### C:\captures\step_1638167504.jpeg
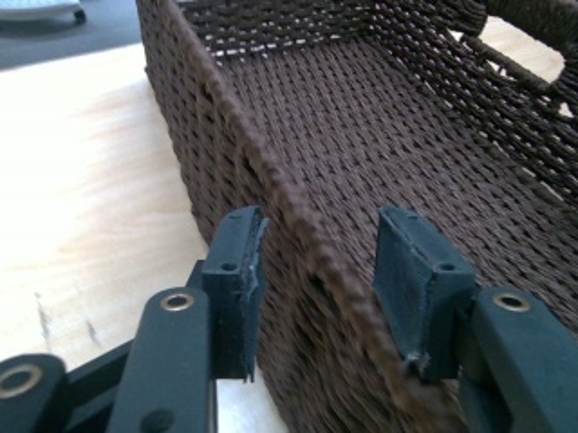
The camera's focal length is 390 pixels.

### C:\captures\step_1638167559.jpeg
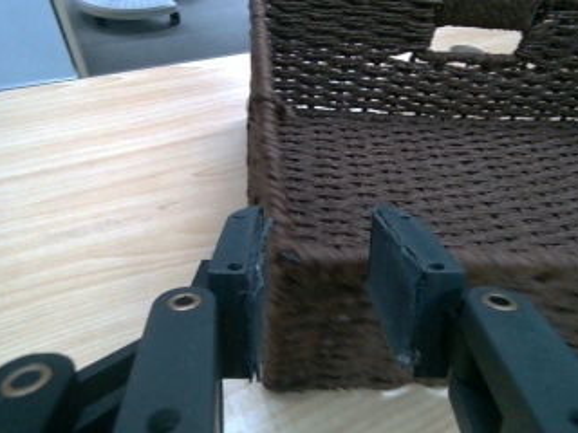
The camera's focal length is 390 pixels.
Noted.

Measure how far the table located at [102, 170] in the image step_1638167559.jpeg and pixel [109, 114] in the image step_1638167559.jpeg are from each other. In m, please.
0.079 m.

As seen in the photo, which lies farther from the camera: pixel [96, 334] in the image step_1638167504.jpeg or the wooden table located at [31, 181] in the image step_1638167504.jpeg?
The wooden table located at [31, 181] in the image step_1638167504.jpeg.

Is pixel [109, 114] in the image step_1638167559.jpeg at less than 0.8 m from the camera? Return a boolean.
True

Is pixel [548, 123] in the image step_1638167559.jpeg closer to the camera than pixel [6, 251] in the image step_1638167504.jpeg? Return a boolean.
False

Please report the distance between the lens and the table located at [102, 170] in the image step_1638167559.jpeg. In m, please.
0.313 m.

